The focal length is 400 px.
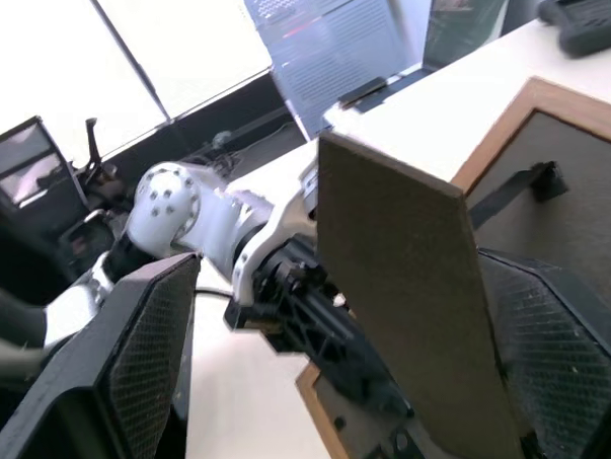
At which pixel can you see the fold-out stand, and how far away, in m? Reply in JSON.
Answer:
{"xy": [401, 277], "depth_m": 0.101}

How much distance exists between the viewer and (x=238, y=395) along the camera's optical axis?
358mm

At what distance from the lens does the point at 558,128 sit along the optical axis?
0.515ft

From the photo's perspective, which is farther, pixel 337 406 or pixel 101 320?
pixel 337 406

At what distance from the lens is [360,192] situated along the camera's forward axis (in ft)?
0.312

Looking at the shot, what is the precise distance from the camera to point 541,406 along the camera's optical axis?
7.3 centimetres

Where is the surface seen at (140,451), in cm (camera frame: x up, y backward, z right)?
(-3.6, -6.4, -2.7)

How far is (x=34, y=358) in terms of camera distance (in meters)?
0.316

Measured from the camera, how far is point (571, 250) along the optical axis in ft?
0.482

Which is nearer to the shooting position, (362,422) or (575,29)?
(362,422)

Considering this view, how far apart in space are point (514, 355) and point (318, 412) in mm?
130

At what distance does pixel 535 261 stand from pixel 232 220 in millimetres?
214

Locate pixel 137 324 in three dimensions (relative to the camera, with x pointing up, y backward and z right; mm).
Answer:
(-16, -66, -28)

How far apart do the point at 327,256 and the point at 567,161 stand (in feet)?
0.335

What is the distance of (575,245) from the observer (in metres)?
0.147

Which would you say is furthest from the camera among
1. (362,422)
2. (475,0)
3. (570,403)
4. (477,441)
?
(475,0)

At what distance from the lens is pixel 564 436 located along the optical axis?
6.7 centimetres

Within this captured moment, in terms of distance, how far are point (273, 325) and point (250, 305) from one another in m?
0.016
